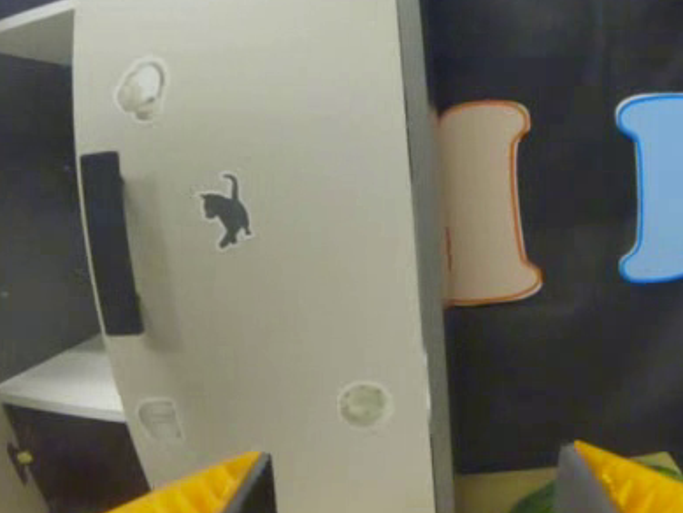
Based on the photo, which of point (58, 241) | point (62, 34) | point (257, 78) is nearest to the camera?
point (257, 78)

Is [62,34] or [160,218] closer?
[160,218]

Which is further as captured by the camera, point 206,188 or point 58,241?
point 58,241

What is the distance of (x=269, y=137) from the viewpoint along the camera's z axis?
0.444 m

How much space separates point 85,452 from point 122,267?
472mm

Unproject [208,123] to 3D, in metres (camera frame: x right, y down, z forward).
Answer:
(-0.112, -0.122, 0.448)

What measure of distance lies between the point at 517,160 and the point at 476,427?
516 millimetres

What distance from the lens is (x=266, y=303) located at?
0.474 meters

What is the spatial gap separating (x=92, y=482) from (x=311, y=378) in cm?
50.2

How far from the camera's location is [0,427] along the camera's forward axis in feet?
1.909

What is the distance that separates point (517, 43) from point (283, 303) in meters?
0.575

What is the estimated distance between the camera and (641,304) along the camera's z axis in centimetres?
82.6

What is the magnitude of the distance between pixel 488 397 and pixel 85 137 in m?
0.755

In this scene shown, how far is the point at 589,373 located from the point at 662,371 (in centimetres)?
14.1

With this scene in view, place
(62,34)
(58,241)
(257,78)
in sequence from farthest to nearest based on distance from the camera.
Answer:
(58,241)
(62,34)
(257,78)

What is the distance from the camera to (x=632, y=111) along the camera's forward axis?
749 mm

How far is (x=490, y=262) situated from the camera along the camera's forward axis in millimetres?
840

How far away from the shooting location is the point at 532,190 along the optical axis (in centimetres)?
80.3

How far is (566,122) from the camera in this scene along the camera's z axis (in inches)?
30.29

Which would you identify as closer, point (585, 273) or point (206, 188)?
point (206, 188)

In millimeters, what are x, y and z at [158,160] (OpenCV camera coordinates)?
(-157, -90, 458)

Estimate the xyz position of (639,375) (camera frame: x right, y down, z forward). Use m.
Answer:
(0.507, 0.240, 0.858)

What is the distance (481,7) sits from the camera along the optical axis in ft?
2.441
